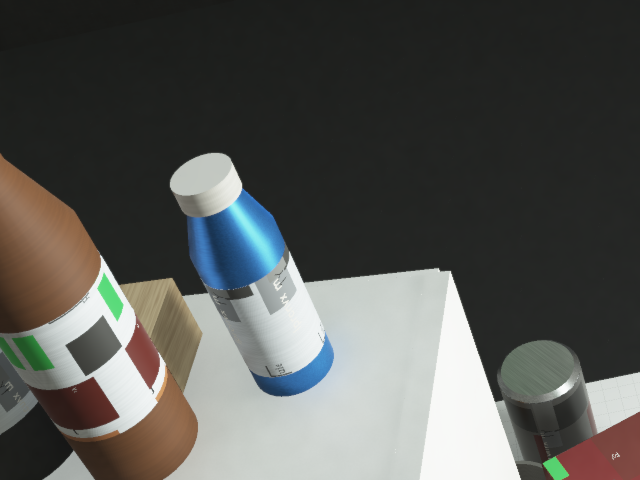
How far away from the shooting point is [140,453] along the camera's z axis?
0.54 m

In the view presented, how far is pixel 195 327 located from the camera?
61.7cm

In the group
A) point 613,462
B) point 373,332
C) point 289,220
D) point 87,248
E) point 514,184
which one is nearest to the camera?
point 87,248

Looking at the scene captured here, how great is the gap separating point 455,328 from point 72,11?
10.763 ft

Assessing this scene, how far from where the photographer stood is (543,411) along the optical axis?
0.87m

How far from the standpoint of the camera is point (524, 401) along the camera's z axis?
86.9 cm

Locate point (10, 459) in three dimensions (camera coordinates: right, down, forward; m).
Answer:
(-0.156, 0.111, 0.563)

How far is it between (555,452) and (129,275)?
1.81m

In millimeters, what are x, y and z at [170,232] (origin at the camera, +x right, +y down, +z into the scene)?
(-357, -18, 2673)

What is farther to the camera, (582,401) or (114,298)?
(582,401)

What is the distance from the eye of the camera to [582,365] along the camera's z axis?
1.96 m

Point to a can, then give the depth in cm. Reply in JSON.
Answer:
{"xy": [546, 399], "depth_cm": 86.3}

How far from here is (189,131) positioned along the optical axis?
3002 mm

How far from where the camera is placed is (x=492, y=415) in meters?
0.65

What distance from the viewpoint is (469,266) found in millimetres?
2246

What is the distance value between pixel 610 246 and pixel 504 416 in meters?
1.22

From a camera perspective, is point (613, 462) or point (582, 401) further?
point (582, 401)

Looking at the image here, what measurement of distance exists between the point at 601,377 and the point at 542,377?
43.43 inches
